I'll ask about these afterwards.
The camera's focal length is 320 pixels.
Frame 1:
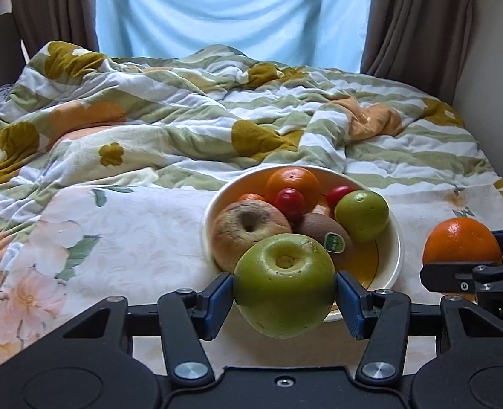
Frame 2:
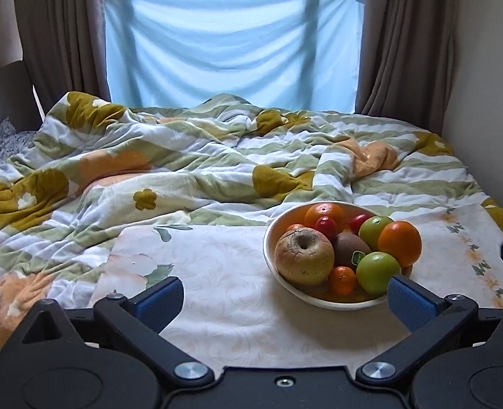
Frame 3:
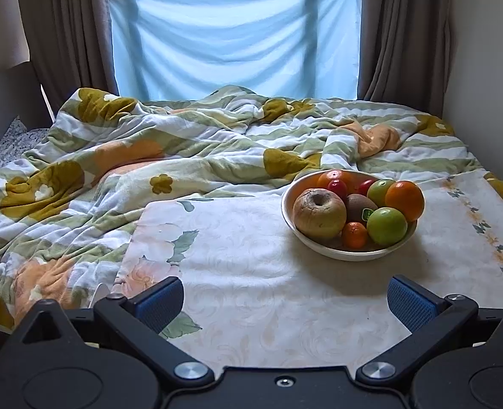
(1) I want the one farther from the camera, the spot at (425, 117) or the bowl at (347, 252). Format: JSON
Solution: {"value": "spot at (425, 117)"}
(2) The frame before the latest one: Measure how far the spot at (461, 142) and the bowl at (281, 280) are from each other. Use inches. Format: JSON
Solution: {"value_in": 50.0}
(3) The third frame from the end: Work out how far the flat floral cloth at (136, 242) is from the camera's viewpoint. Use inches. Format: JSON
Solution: {"value_in": 12.9}
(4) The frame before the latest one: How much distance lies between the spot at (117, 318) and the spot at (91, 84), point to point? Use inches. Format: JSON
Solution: {"value_in": 63.3}
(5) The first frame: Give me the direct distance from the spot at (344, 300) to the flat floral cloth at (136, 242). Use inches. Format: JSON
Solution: {"value_in": 10.3}
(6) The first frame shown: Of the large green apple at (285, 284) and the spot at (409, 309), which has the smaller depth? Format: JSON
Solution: {"value": "spot at (409, 309)"}
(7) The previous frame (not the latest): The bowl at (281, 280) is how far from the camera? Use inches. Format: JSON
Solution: {"value_in": 14.1}
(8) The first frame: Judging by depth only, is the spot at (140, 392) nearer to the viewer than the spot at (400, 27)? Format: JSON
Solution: {"value": true}
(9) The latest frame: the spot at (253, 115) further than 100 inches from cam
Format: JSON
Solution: {"value": false}
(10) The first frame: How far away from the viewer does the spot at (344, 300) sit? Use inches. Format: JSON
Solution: {"value_in": 4.9}
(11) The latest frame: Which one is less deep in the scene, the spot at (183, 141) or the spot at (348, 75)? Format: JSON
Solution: {"value": "spot at (183, 141)"}
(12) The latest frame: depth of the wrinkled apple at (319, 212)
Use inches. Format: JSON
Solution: {"value_in": 15.3}
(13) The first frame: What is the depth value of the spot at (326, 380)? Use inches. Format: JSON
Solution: {"value_in": 2.3}
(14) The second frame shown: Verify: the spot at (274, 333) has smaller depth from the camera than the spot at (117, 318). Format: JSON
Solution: {"value": false}
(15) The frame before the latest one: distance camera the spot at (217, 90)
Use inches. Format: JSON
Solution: {"value_in": 61.3}
